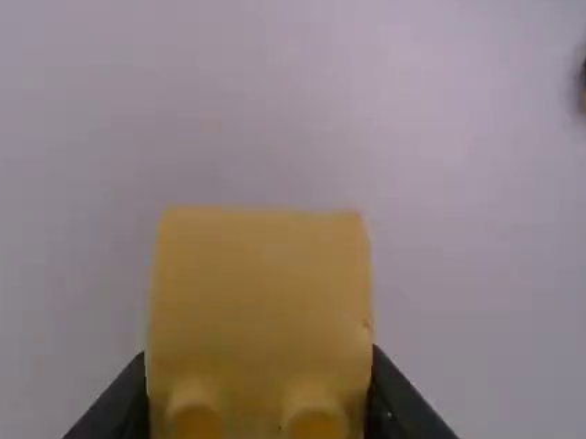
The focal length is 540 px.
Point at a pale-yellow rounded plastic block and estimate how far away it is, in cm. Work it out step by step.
Location: (261, 349)
Edge pixels: (147, 358), (370, 358)
Apparent size = 370 - 147 = 223 px
Real size ~ 3.2 cm
Distance = focal length * real size / apparent size = 540 * 3.2 / 223 = 7.7 cm
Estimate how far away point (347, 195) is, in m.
0.229
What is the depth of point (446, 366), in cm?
23.4
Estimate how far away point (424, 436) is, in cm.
6.3
